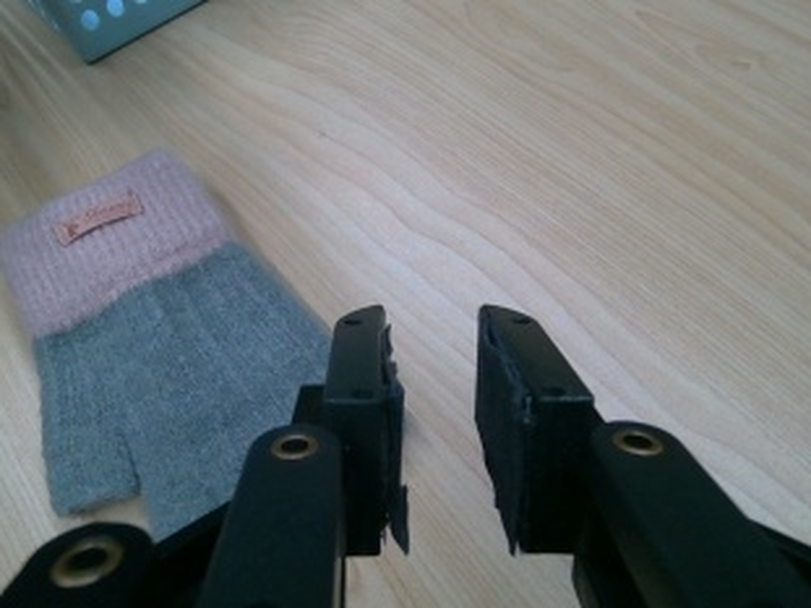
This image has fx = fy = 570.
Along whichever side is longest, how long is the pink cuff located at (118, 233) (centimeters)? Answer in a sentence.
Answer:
Along its longest axis, the pink cuff located at (118, 233) measures 7.7 centimeters.
